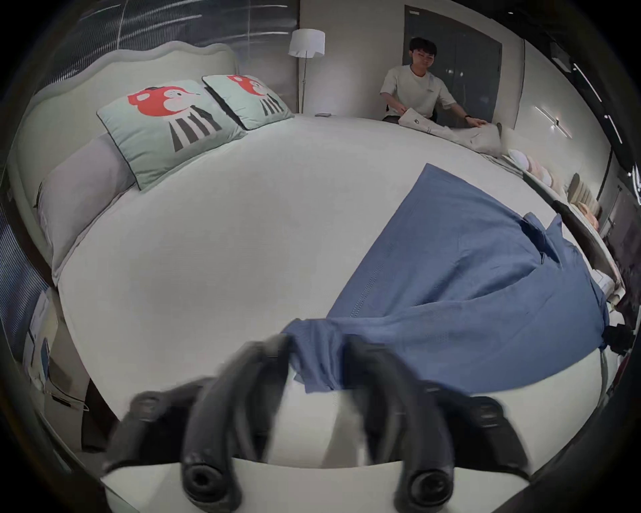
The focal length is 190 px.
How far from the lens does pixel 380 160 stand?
0.369 m

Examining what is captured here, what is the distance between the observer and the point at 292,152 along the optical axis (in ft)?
1.277

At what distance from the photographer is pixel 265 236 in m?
0.197

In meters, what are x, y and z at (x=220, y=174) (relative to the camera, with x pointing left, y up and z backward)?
(0.198, 0.162, -0.319)

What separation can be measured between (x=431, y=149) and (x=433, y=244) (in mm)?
568

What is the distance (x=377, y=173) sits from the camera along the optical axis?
315 mm

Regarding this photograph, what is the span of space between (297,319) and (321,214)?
0.131m

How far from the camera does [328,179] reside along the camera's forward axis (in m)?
0.287

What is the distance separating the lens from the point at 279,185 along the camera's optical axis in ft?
0.904

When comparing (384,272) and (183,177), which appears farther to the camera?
(183,177)

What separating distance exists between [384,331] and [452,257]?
4.53 inches

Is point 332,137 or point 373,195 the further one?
point 332,137

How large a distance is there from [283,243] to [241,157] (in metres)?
0.320

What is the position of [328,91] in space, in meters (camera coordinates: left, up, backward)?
(-0.089, 2.144, -1.867)

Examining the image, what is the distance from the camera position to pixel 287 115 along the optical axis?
83.3cm

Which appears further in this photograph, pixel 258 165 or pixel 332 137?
pixel 332 137

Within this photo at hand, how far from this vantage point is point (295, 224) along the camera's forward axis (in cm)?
21.0

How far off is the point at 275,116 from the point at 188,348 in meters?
0.998

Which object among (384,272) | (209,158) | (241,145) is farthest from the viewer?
(241,145)

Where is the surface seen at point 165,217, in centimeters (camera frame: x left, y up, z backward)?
(24.2, 5.9, -22.6)

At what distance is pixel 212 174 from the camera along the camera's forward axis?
322 millimetres

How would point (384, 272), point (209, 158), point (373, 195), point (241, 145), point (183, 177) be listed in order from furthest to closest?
point (241, 145) → point (209, 158) → point (183, 177) → point (373, 195) → point (384, 272)

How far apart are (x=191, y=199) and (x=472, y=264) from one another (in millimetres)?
398
